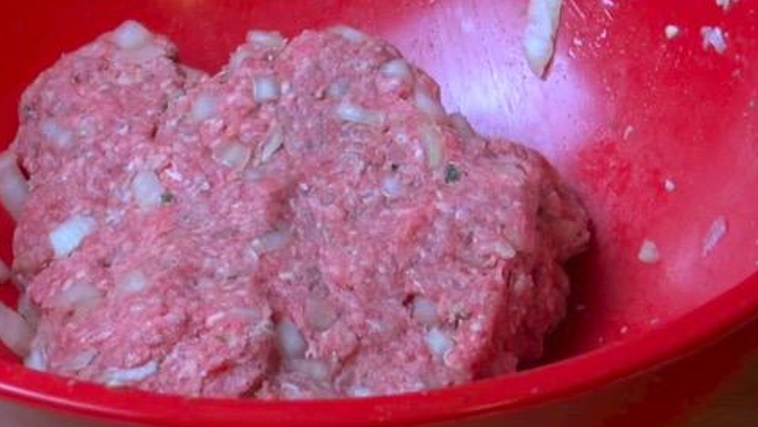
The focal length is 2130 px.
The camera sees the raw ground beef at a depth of 0.56 m.
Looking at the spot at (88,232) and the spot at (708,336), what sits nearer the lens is the spot at (708,336).
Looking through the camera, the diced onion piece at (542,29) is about 0.61 m away.
